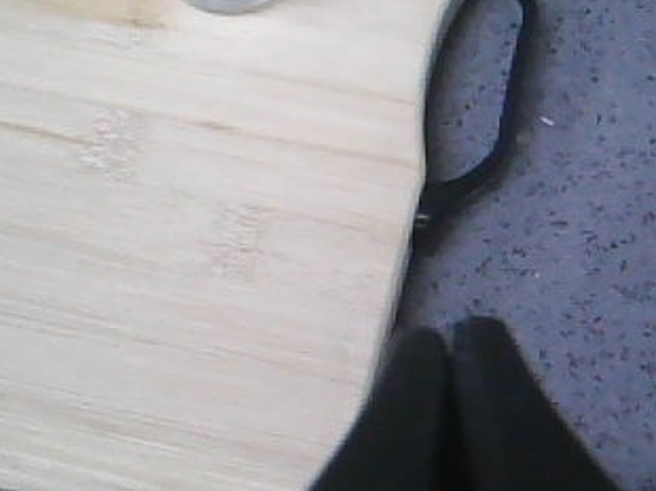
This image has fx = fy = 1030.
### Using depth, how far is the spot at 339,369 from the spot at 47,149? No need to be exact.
4 inches

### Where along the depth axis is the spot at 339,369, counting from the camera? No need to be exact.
10 inches

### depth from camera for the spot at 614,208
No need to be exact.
11 inches

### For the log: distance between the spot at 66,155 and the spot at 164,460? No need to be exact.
3 inches

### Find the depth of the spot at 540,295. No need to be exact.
11 inches

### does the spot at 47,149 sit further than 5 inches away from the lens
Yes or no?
yes

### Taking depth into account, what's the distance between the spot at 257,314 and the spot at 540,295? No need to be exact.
3 inches

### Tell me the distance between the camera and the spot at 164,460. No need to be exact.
10 inches

